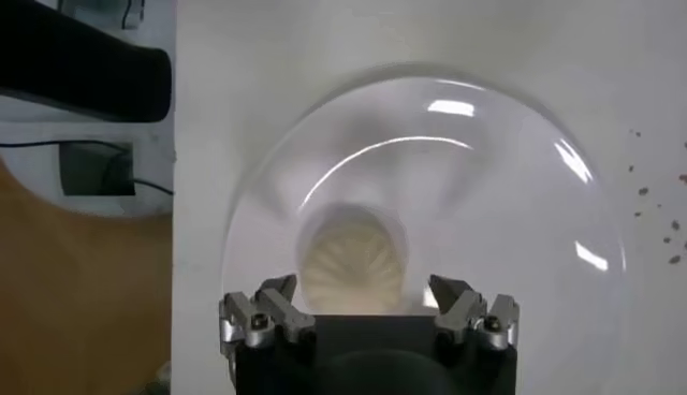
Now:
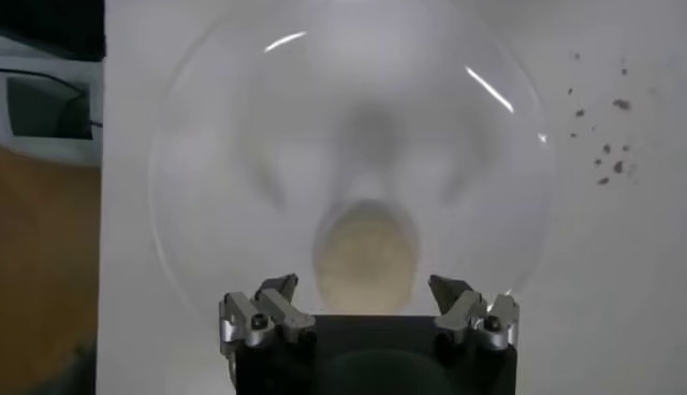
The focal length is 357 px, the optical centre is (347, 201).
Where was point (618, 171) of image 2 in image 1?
out of view
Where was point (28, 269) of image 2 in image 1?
[72, 318]
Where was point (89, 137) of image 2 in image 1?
[131, 193]
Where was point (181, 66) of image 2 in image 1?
[245, 168]
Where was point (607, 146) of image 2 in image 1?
[675, 222]
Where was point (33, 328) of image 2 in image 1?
[77, 376]
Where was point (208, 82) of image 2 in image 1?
[275, 187]
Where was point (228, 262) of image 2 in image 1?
hidden
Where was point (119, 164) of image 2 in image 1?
[189, 267]
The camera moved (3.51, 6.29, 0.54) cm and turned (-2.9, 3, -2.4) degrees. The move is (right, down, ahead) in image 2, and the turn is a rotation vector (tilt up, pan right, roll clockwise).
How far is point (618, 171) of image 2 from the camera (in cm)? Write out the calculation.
In image 1: out of view, so can't triangulate
Estimated depth ≈ 31.7 cm
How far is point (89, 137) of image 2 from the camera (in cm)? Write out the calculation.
In image 1: (131, 193)
Lens distortion: small
Without the rotation = (131, 193) rotated by (2.9, -3, 2.4) degrees = (105, 165)
Parallax in y = 165 − 137 = 28 px
Pixels from centre = 165 − 201 = -36 px
Depth = (focal length × move down − pixels from centre × move ahead) / parallax = (357 × 6.29 − (-36) × 0.54) / 28 = (2245.53 − (-19.44)) / 28 = 2264.97 / 28 = 80.9 cm
